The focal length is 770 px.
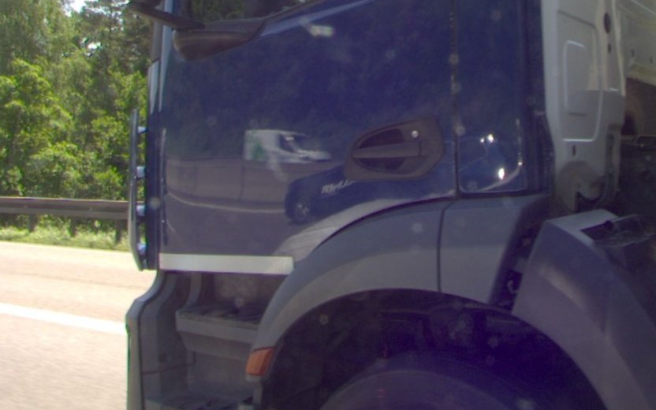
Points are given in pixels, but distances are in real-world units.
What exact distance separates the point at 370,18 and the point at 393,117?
0.27m

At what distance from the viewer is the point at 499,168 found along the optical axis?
1.84 meters

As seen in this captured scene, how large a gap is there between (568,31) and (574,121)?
0.20 m

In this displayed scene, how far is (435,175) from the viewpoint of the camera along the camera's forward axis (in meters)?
1.97

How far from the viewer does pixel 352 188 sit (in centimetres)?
210

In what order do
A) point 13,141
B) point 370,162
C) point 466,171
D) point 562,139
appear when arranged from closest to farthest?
point 562,139 < point 466,171 < point 370,162 < point 13,141

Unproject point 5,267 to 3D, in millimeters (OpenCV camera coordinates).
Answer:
(-4365, 809, 11083)

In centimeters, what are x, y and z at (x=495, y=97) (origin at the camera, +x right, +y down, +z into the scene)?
(41, -25, 186)

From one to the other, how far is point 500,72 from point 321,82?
0.53m

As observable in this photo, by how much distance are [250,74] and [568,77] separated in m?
0.99

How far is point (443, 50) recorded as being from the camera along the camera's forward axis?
1906 millimetres

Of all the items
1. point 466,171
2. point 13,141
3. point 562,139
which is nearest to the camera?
point 562,139

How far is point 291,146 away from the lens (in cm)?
222

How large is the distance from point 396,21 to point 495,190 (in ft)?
1.64

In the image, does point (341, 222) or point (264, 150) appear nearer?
point (341, 222)

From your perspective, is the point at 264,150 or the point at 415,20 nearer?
the point at 415,20

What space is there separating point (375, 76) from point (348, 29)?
147 millimetres

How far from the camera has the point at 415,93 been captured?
1.96 meters

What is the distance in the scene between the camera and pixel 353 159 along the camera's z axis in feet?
6.93

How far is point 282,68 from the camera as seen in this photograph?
2.24 meters

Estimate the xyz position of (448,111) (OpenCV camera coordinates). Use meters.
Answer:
(0.30, -0.22, 1.91)

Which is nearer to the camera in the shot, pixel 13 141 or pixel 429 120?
pixel 429 120

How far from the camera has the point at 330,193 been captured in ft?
7.03
